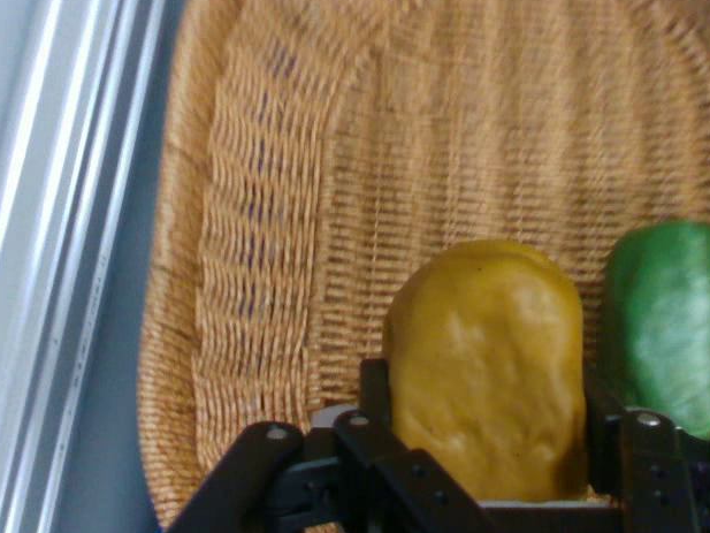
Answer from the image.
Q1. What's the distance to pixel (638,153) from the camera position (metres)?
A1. The camera is 0.300 metres from pixel (638,153).

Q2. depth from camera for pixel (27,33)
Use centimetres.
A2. About 39.8 centimetres.

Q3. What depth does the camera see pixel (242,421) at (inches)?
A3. Approximately 11.1 inches.

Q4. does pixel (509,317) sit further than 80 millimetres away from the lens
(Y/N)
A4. Y

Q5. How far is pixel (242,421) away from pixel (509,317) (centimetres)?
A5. ~16.1 centimetres

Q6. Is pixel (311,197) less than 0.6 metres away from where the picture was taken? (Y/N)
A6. Y

